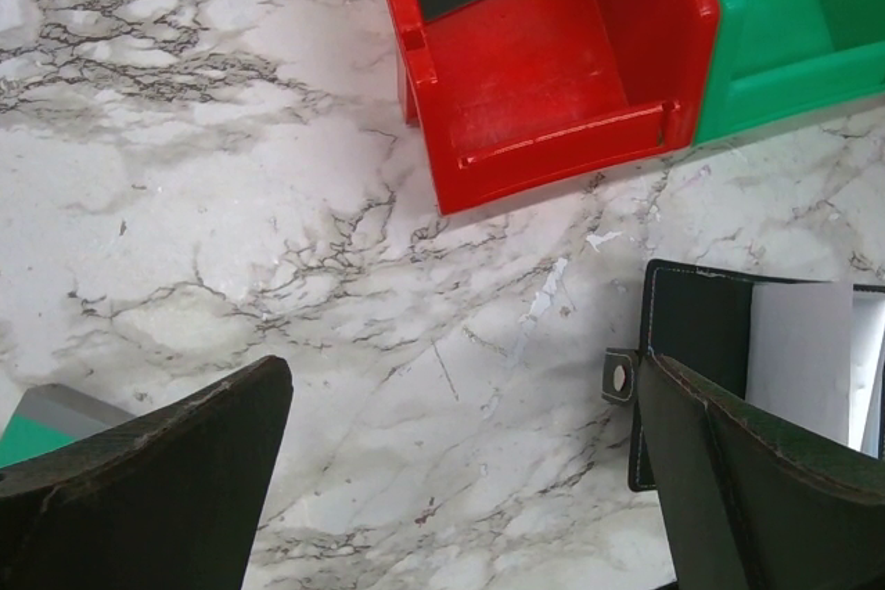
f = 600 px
- tool tip to the card holder at (695, 301): 160 mm.
